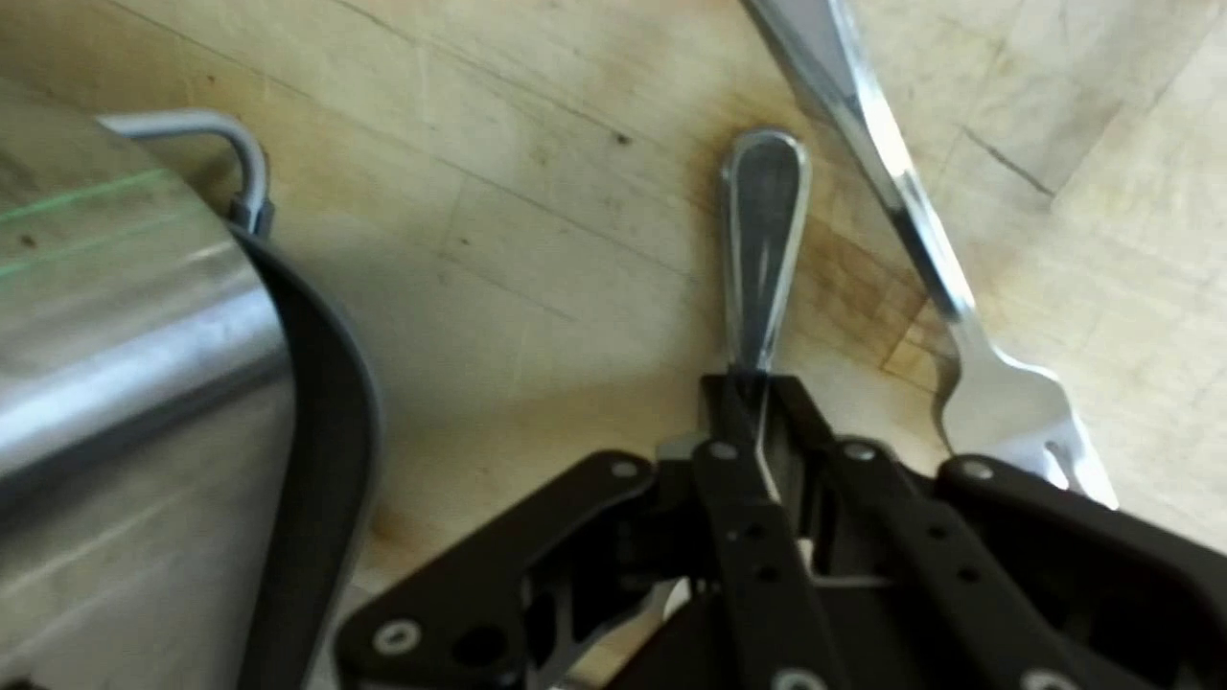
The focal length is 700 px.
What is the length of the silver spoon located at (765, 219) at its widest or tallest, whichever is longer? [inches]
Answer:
close to 2 in
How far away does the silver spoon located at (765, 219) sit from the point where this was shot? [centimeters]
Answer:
Somewhere near 15 cm.
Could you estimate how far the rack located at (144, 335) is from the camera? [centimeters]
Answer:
Approximately 10 cm.
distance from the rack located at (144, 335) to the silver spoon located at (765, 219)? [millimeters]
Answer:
Best guess: 117 mm.
